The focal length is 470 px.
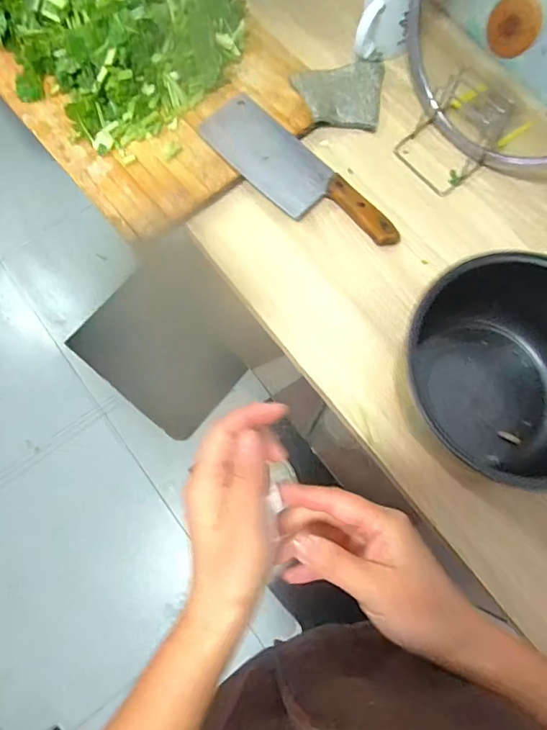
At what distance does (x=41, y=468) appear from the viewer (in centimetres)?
125.5

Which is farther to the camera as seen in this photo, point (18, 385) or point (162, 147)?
point (18, 385)

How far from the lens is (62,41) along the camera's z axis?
626 millimetres

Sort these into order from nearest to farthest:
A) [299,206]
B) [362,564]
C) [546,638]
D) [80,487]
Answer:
[362,564] → [546,638] → [299,206] → [80,487]

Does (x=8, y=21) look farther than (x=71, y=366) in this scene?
No

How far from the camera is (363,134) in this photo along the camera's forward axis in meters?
0.65

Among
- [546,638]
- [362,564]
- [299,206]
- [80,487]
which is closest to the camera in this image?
[362,564]

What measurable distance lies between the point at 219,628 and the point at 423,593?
0.11 metres

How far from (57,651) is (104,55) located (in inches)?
51.63

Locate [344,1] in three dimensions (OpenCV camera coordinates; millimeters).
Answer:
(103, -531, 680)

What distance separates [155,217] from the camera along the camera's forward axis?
0.61 meters

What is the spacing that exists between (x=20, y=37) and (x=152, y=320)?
84.4 cm

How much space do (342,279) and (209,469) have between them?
1.332ft

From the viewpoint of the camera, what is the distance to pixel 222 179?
2.029 feet

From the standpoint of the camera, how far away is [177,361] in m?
1.44

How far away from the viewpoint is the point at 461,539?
0.51 m

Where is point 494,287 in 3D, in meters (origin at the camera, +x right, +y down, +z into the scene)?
(0.269, -0.094, 0.569)

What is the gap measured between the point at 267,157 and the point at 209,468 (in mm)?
489

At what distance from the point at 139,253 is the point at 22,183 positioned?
1.551 feet

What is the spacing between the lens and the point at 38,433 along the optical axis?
1269 millimetres

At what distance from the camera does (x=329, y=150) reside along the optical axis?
645mm

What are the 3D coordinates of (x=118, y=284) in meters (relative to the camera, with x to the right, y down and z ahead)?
(-0.463, -0.242, 1.392)

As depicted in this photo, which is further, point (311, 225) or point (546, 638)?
point (311, 225)
